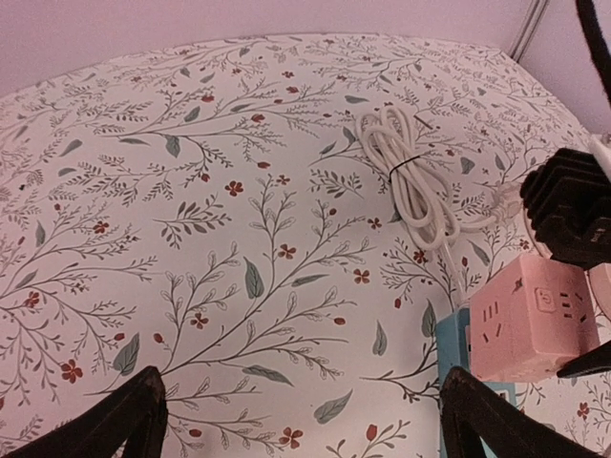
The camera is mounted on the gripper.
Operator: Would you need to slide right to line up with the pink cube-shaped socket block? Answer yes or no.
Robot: yes
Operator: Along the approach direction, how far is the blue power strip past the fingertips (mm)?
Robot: 87
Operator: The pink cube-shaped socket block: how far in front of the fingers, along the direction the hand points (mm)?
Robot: 33
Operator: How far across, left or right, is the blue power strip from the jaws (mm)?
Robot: right by 106
